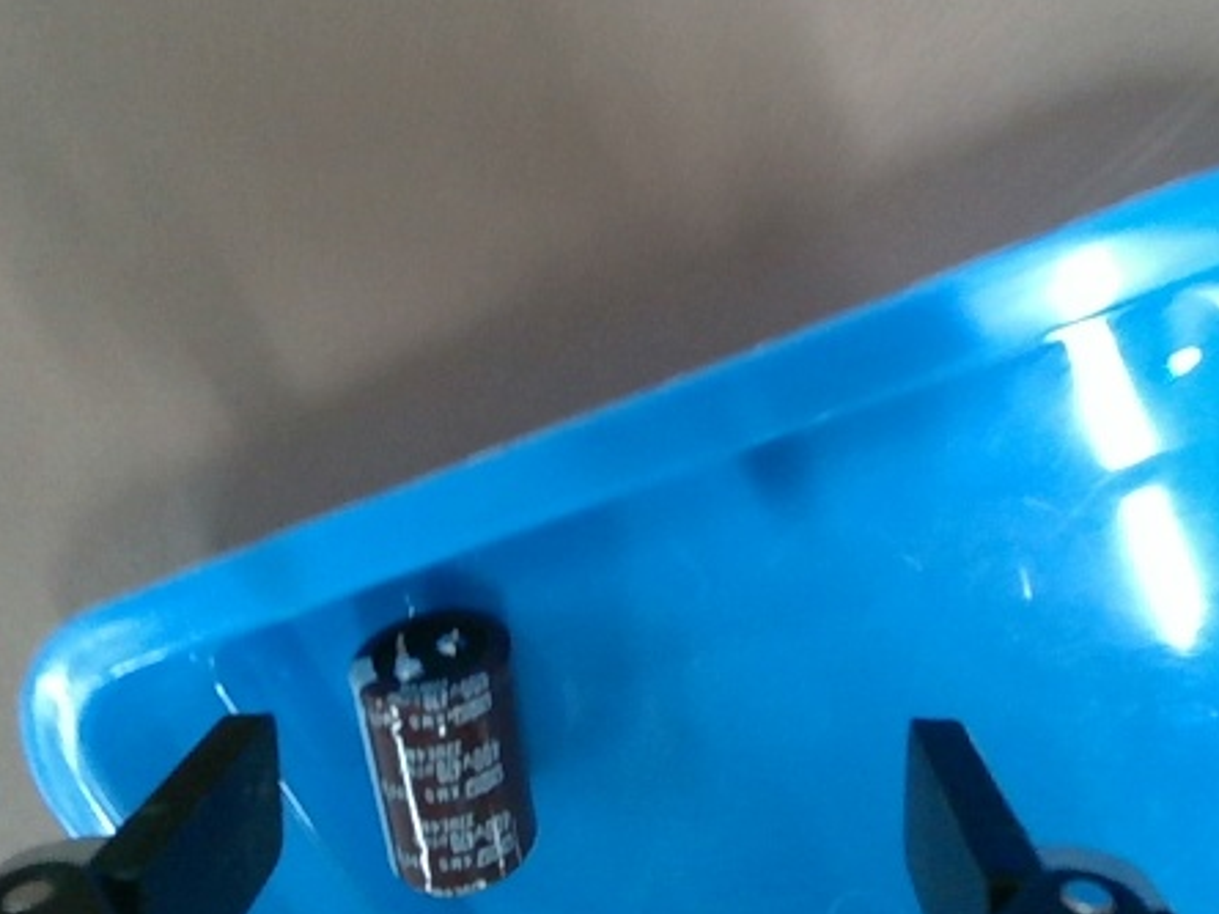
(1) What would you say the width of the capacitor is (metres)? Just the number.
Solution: 0.027
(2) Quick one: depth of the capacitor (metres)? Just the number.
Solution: 0.193
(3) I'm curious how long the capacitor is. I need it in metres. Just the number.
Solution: 0.054
